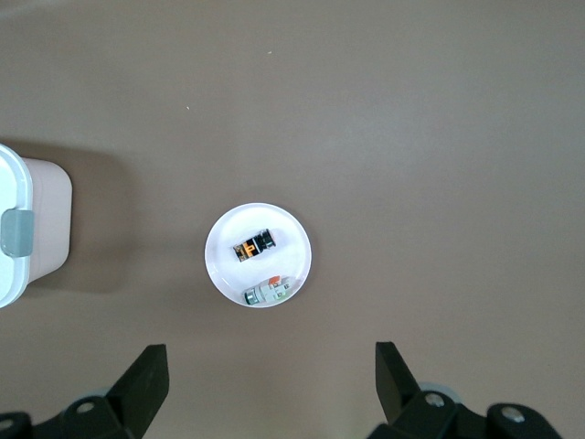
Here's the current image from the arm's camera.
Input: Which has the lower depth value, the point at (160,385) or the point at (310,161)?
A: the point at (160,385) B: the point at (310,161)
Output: A
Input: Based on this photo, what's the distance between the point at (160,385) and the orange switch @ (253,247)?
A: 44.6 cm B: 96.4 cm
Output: A
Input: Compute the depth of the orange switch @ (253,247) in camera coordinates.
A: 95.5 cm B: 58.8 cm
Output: B
